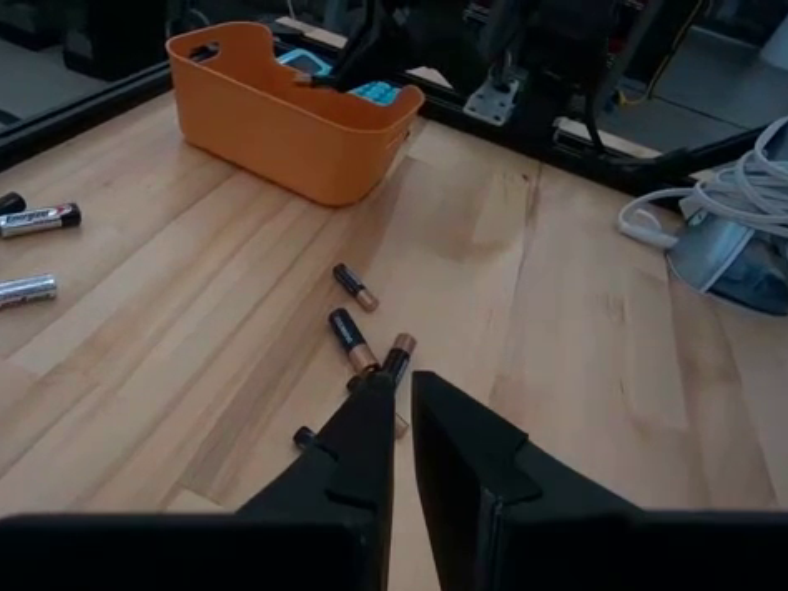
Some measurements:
Are the fingertips left or right of the small orange plastic bin located at x=315, y=139 from this viewpoint?
Answer:
right
Would a 19cm forward shift leave the gripper's fingertips beyond the small orange plastic bin located at x=315, y=139? (yes/no)
Answer:
no
